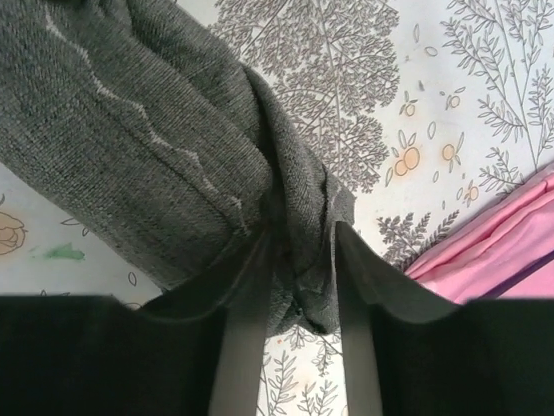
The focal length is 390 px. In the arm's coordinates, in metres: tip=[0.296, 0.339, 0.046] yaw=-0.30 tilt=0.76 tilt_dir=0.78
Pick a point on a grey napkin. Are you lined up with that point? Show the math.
Grey napkin: pixel (123, 111)
Where the gripper would land if lowered vertically: (303, 230)
Offset right in the image ≈ -0.059 m
Offset up in the image ≈ 0.046 m
Image right, in the arm's axes = (cos(yaw), sin(yaw)) = (cos(-0.30), sin(-0.30)) = (0.955, -0.296)
Image up, in the arm's axes = (-sin(yaw), cos(yaw)) = (0.296, 0.955)
Move = offset right × image right + offset up × image up = -0.059 × (0.955, -0.296) + 0.046 × (0.296, 0.955) = (-0.043, 0.061) m
Target = tip + move = (0.296, 0.339) + (-0.043, 0.061) = (0.253, 0.400) m
Length of the move = √((-0.043)² + 0.061²) = 0.075 m
Lined up (within 0.02 m)? 0.075 ≥ 0.02, so no
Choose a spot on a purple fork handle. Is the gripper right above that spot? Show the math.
Purple fork handle: pixel (501, 288)
Where the gripper would land if lowered vertically: (303, 230)
Offset right in the image ≈ 0.151 m
Offset up in the image ≈ -0.071 m
Image right, in the arm's axes = (cos(yaw), sin(yaw)) = (cos(-0.30), sin(-0.30)) = (0.955, -0.296)
Image up, in the arm's axes = (-sin(yaw), cos(yaw)) = (0.296, 0.955)
Move = offset right × image right + offset up × image up = 0.151 × (0.955, -0.296) + (-0.071) × (0.296, 0.955) = (0.123, -0.113) m
Target = tip + move = (0.296, 0.339) + (0.123, -0.113) = (0.419, 0.226) m
Length of the move = √(0.123² + (-0.113)²) = 0.167 m
Lined up (within 0.02 m)? 0.167 ≥ 0.02, so no
